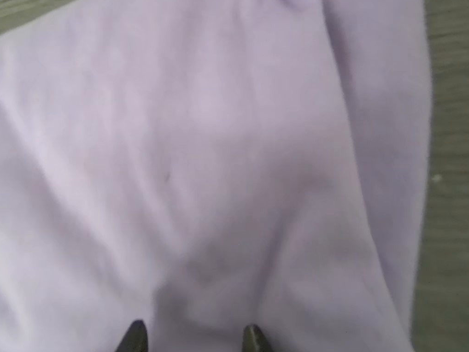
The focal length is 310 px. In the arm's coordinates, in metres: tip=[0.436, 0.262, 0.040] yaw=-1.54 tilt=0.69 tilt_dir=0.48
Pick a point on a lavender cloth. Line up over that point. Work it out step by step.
Lavender cloth: at (165, 159)
Where the gripper would land: (211, 320)
Error right in the picture: about -0.009 m
Error up in the picture: about 0.053 m
Picture right, in the arm's axes = (cos(yaw), sin(yaw)) = (cos(-1.54), sin(-1.54)) = (0.031, -1.000)
Picture up, in the arm's axes = (-sin(yaw), cos(yaw)) = (1.000, 0.031)
Move = error right * picture right + error up * picture up = -0.009 * (0.031, -1.000) + 0.053 * (1.000, 0.031) = (0.053, 0.011) m
Target = tip + move = (0.436, 0.262) + (0.053, 0.011) = (0.489, 0.273) m
Distance to move = sqrt(0.053^2 + 0.011^2) = 0.054 m
Lined up before moving (within 0.02 m)? 0.054 >= 0.02, so no
